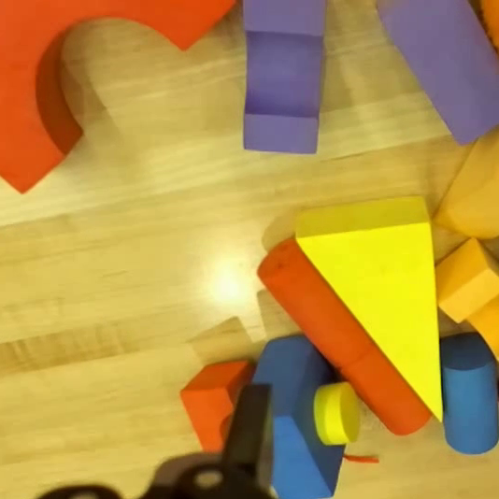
the red cylinder grip opening - 1.2 in
the red cylinder distance from lens - 16.4 in
